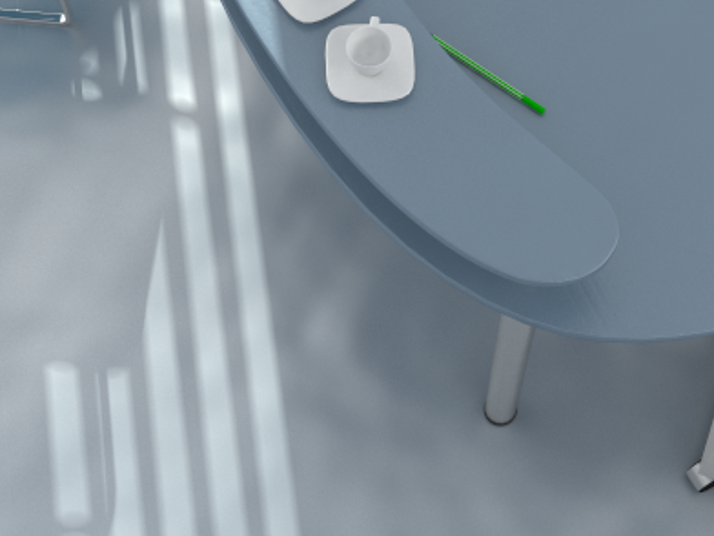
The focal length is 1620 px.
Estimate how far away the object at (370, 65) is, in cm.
218.9
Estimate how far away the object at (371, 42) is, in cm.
216.9
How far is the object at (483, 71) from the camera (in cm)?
235.7
